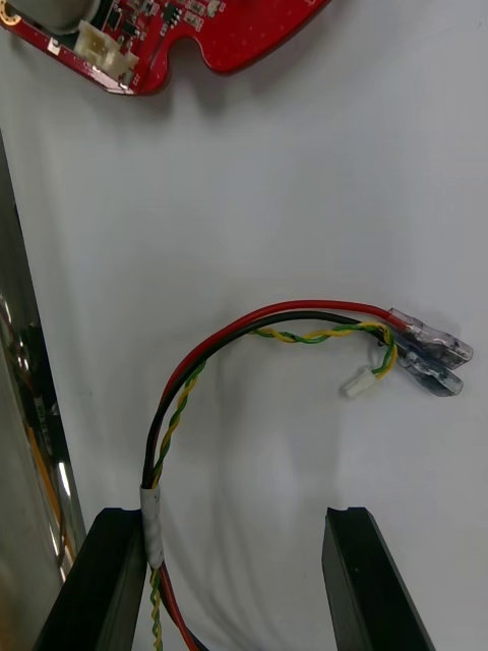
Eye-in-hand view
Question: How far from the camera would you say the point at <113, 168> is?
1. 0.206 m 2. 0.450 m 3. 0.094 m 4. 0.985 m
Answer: 3. 0.094 m

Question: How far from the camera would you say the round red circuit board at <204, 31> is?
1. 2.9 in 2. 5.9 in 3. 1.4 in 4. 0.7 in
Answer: 1. 2.9 in

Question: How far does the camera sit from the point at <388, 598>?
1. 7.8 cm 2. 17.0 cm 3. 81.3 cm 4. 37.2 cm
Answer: 1. 7.8 cm

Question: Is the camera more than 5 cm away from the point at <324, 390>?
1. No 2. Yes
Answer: 2. Yes

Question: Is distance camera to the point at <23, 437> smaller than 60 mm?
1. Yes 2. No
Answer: 2. No

